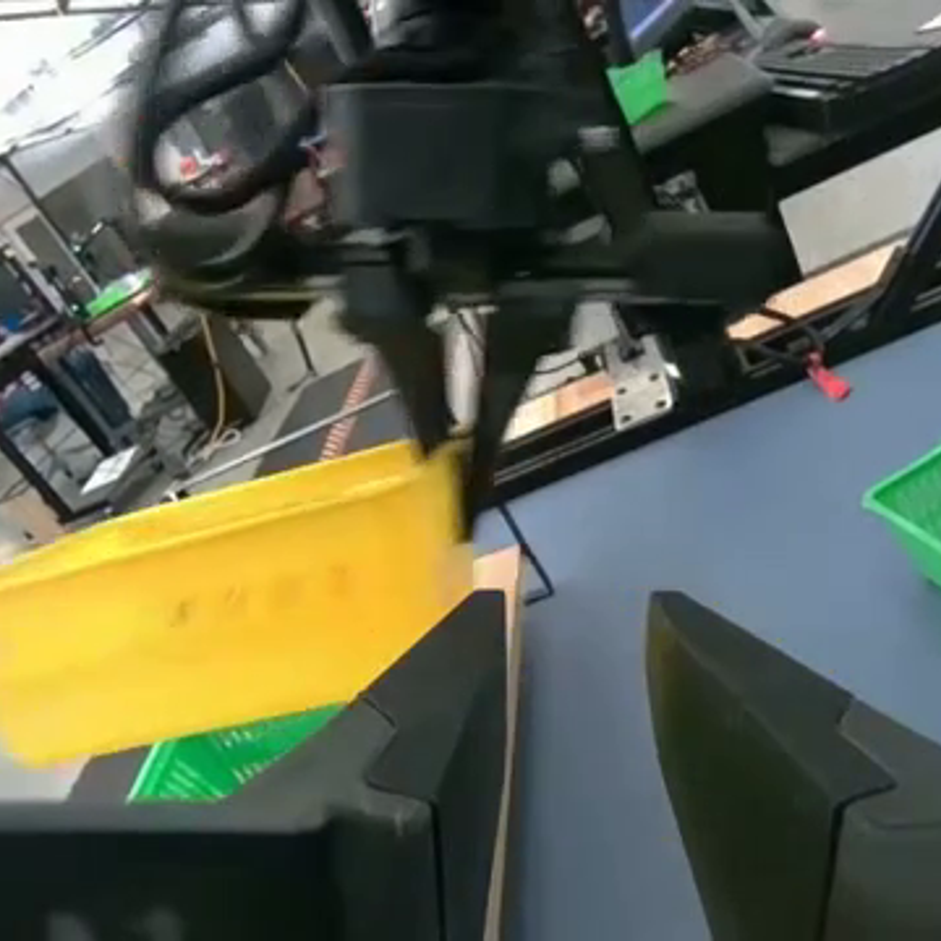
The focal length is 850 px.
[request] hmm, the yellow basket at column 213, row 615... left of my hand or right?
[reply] left
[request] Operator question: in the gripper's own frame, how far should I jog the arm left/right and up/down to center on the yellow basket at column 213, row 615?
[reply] 9.5cm to the left and 6.7cm down
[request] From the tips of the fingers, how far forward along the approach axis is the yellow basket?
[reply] 12.3cm
